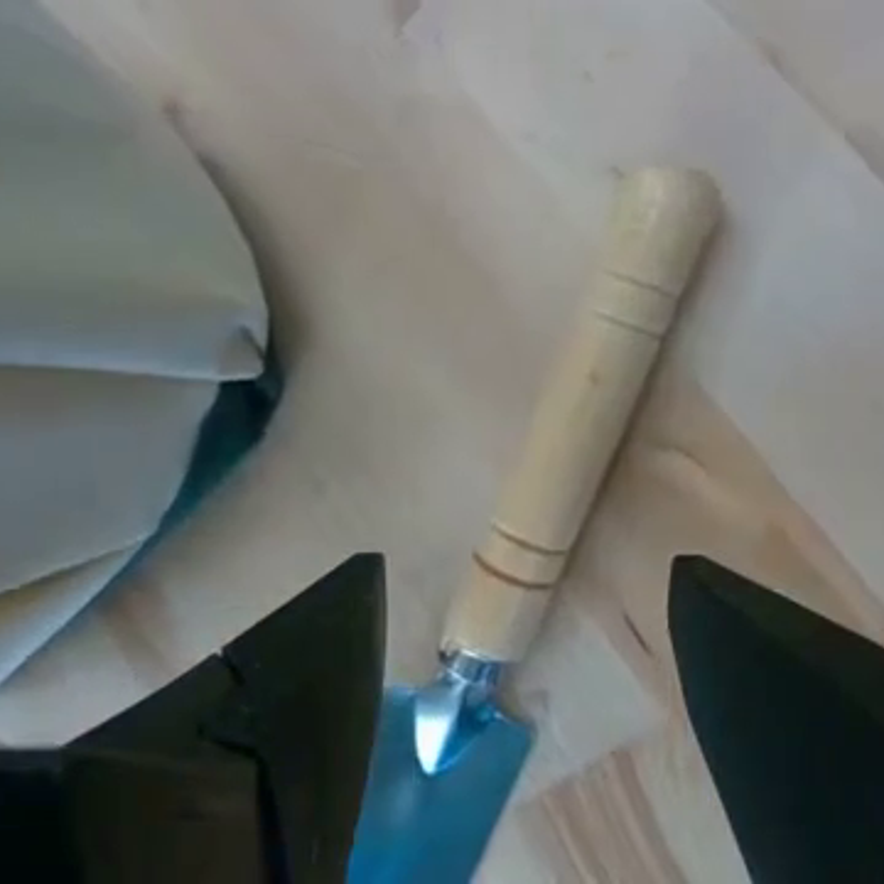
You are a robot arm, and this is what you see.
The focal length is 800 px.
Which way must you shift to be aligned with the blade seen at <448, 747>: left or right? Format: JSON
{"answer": "left"}

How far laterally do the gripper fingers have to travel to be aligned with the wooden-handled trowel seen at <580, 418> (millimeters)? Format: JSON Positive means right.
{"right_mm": 11}

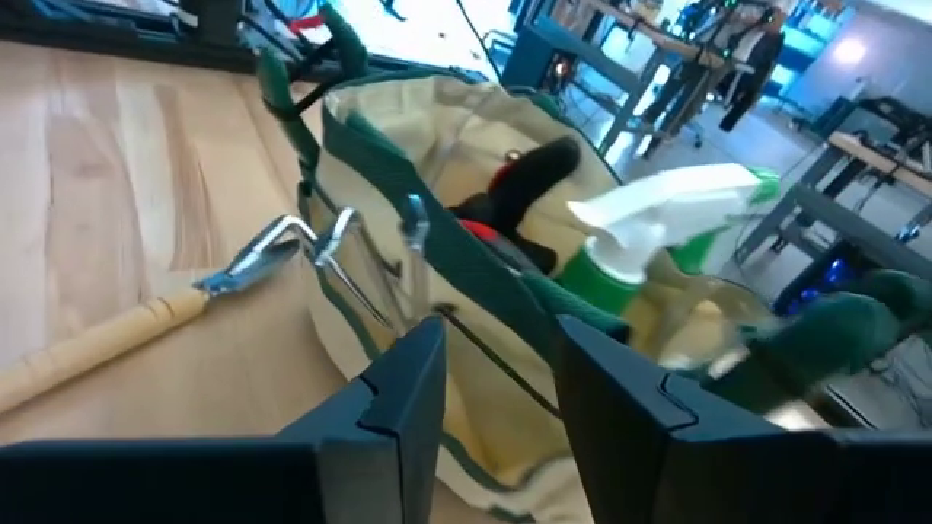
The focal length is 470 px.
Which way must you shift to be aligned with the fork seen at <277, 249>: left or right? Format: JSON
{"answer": "left"}

